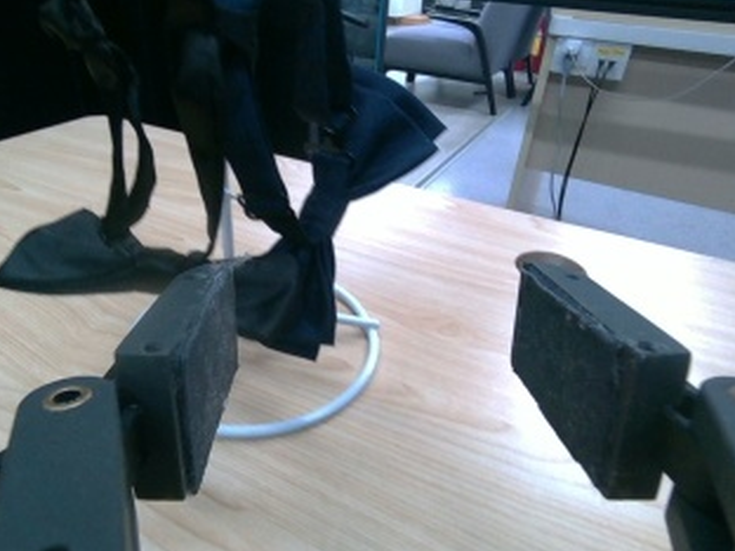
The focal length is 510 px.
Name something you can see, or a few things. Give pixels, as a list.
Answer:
- bow tie [298,168]

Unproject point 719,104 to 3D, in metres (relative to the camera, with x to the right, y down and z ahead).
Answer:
(0.808, -0.393, 1.219)

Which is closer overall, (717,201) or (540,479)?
(540,479)

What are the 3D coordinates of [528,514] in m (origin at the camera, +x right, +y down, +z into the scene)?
(0.065, 0.096, 0.210)

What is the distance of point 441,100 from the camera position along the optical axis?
343.2 centimetres

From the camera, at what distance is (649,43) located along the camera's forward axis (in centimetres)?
120.5

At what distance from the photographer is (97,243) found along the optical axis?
0.174 meters

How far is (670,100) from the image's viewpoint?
124.9 cm

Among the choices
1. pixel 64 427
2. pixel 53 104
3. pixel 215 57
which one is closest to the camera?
pixel 64 427

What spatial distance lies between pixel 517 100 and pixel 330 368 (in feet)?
11.790

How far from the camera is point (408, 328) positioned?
301mm

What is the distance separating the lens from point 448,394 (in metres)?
0.260

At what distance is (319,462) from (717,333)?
0.845 feet

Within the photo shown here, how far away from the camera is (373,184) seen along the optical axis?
0.660 feet

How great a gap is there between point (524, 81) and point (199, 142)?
3942 mm

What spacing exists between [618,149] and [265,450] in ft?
4.528

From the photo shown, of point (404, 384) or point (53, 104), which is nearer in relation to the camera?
point (404, 384)

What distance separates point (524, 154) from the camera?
1.464 metres
